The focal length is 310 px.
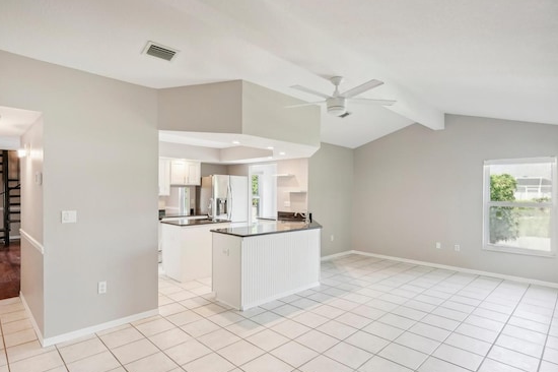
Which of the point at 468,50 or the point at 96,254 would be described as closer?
the point at 468,50

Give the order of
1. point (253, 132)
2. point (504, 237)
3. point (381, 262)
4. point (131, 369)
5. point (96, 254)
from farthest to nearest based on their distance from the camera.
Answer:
point (381, 262)
point (504, 237)
point (253, 132)
point (96, 254)
point (131, 369)

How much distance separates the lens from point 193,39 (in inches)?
96.6

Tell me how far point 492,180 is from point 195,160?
227 inches

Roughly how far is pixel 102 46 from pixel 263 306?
322cm

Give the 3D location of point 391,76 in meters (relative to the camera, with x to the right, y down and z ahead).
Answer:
(1.27, -1.24, 3.58)

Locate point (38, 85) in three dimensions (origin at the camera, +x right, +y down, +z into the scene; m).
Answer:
(-2.18, -0.90, 2.72)

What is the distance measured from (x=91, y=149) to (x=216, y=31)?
175 centimetres

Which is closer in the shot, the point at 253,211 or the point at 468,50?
the point at 468,50

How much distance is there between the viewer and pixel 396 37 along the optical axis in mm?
2416

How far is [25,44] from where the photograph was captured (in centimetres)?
241

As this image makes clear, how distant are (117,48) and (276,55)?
4.34ft

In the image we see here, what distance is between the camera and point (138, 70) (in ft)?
9.67

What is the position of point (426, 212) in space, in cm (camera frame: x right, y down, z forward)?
(291, 54, 615)

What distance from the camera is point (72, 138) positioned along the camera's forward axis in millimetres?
2901

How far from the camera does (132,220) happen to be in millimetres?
3297

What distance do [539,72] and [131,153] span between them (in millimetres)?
3919

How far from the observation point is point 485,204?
5.52m

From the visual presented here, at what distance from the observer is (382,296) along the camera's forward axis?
4.30 meters

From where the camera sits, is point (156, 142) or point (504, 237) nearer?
point (156, 142)

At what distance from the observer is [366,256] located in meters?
6.89

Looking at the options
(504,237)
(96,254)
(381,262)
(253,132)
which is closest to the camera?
(96,254)

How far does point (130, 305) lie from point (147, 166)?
1.55 metres
